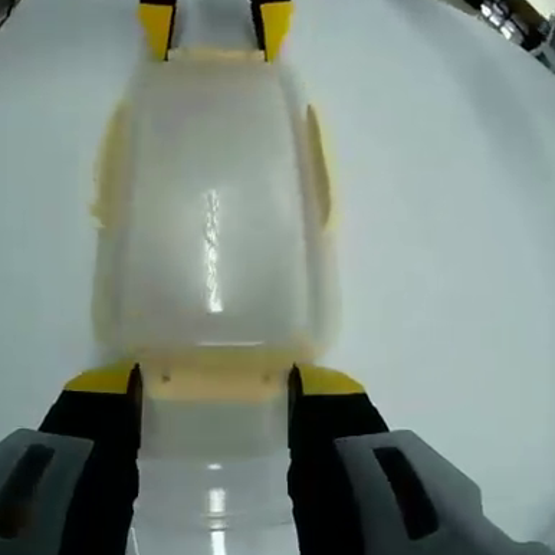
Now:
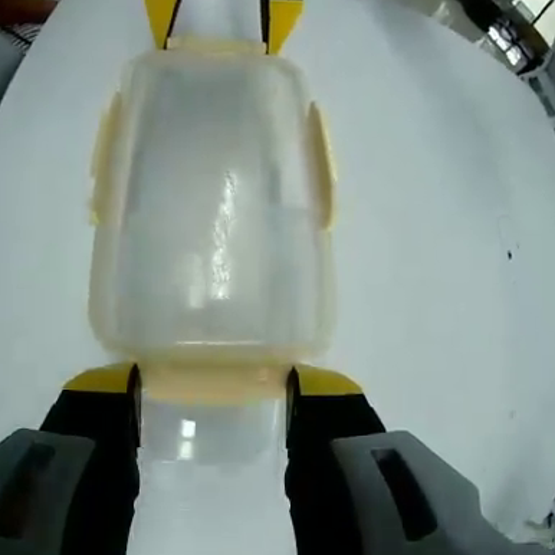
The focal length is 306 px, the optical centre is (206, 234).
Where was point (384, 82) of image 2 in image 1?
[442, 114]
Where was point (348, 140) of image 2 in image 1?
[415, 237]
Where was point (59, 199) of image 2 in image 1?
out of view
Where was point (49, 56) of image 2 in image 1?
out of view
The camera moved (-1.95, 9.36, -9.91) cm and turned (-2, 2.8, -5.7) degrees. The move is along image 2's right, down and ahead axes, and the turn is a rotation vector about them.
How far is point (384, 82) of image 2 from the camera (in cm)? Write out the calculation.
In image 1: (442, 114)
Lens distortion: too large to triangulate
Depth by eye: about 28.1 cm
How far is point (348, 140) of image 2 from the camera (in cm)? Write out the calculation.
In image 1: (415, 237)
Lens distortion: too large to triangulate
Depth by eye: about 24.8 cm
